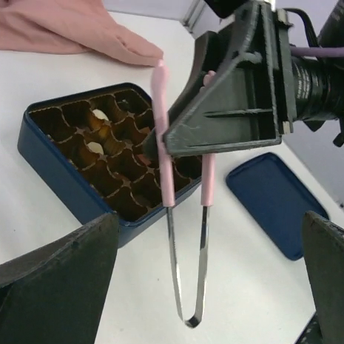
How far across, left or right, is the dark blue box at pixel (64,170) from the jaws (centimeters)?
15.3 cm left
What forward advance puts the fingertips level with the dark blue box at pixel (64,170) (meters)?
0.141 m
